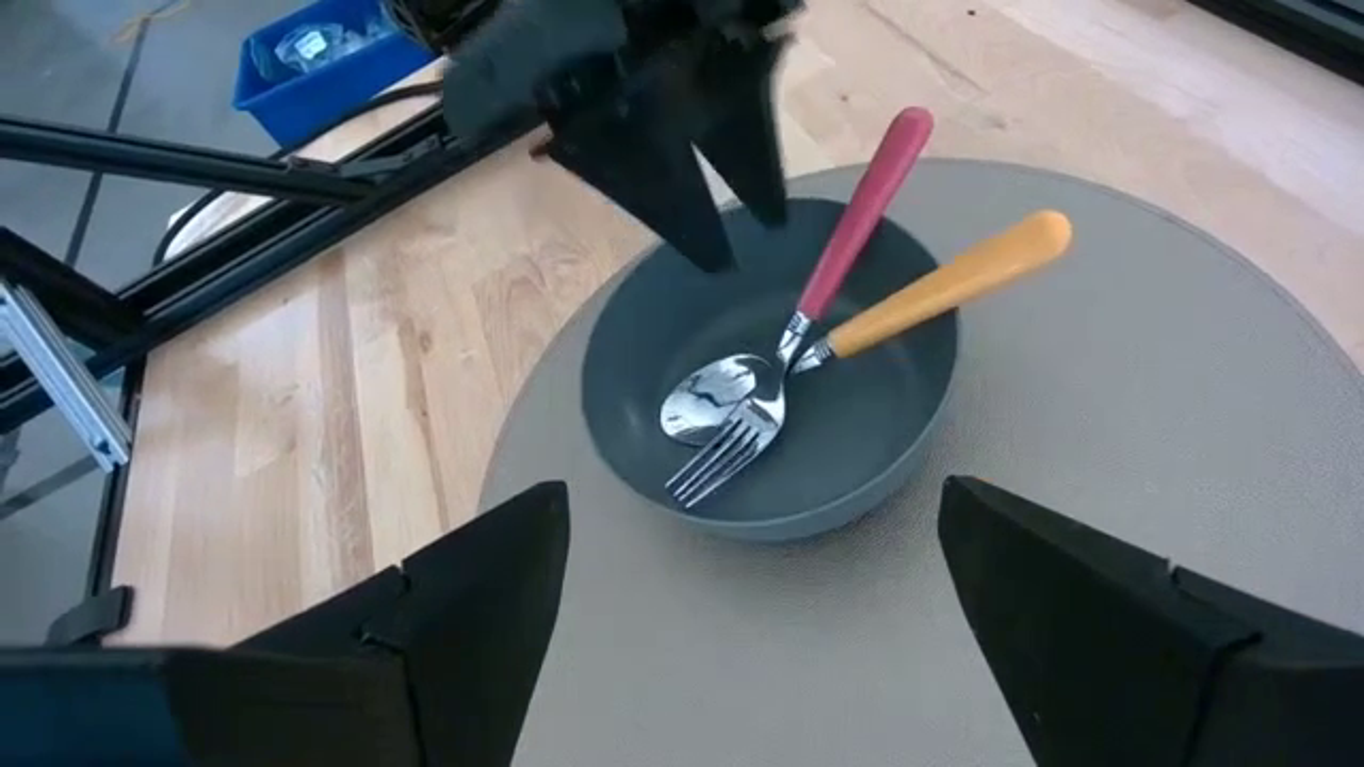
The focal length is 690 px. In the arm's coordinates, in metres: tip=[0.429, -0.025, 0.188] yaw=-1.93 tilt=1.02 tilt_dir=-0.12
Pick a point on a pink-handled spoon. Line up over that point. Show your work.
Pink-handled spoon: pixel (853, 214)
Going straight down, the gripper lands at: (901, 712)
Gap right in the image ~ 0.020 m (measured in the arm's xy plane; from this camera angle, the point appears left of the landing spot)
Gap up in the image ~ 0.180 m
Image right, in the arm's axes = (cos(yaw), sin(yaw)) = (cos(-1.93), sin(-1.93)) = (-0.352, -0.936)
Image up, in the arm's axes = (-sin(yaw), cos(yaw)) = (0.936, -0.352)
Move = gap right * image right + gap up * image up = 0.020 * (-0.352, -0.936) + 0.180 * (0.936, -0.352) = (0.161, -0.082) m
New position = tip + move = (0.429, -0.025) + (0.161, -0.082) = (0.590, -0.107) m
Distance to move = sqrt(0.161**2 + (-0.082)**2) = 0.181 m
Lined up already (within 0.02 m)? 0.181 >= 0.02, so no
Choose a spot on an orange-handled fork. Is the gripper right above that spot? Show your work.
Orange-handled fork: pixel (949, 288)
Going straight down, the gripper lands at: (901, 712)
Gap right in the image ~ 0.049 m
Gap up in the image ~ 0.133 m
Image right, in the arm's axes = (cos(yaw), sin(yaw)) = (cos(-1.93), sin(-1.93)) = (-0.352, -0.936)
Image up, in the arm's axes = (-sin(yaw), cos(yaw)) = (0.936, -0.352)
Move = gap right * image right + gap up * image up = 0.049 * (-0.352, -0.936) + 0.133 * (0.936, -0.352) = (0.107, -0.093) m
New position = tip + move = (0.429, -0.025) + (0.107, -0.093) = (0.536, -0.118) m
Distance to move = sqrt(0.107**2 + (-0.093)**2) = 0.142 m
Lined up (within 0.02 m)? 0.142 >= 0.02, so no
